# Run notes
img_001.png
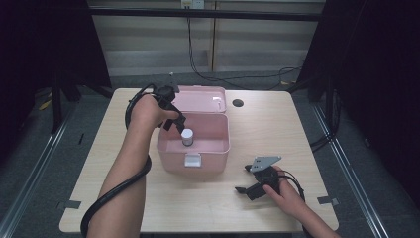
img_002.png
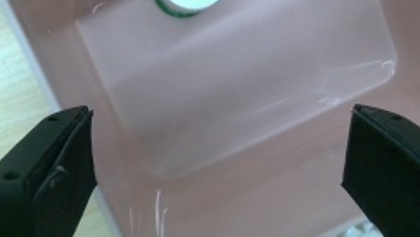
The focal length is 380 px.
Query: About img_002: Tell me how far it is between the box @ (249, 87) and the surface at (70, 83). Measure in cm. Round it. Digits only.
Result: 14
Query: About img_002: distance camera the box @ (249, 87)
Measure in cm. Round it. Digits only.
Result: 27
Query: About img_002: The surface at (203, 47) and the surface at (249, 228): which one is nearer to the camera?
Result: surface at (249, 228)
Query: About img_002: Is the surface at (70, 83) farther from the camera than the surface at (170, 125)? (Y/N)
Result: N
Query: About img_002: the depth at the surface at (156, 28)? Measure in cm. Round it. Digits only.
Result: 25
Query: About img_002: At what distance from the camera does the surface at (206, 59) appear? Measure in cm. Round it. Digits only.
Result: 26
